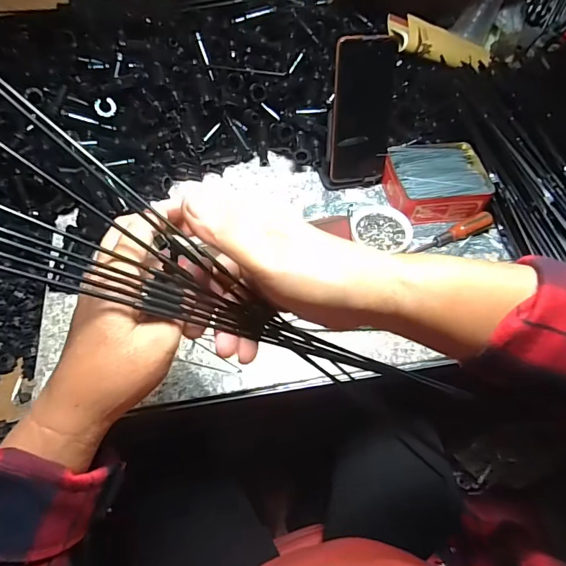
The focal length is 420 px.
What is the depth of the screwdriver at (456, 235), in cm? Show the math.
Edges: (410, 253), (493, 217)
Physical span parallel to the image plane: about 11.5 cm
Span in the image = sqrt((493 - 410)^2 + (253 - 217)^2) = 90 px
Depth = focal length * physical span / span in the image = 420 * 11.5 / 90 = 53.7 cm
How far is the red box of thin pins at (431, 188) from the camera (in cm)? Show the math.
Edges: (382, 184), (493, 184)
Physical span parallel to the image plane: about 14.8 cm
Span in the image = 493 - 382 = 111 px
Depth = focal length * physical span / span in the image = 420 * 14.8 / 111 = 56.0 cm
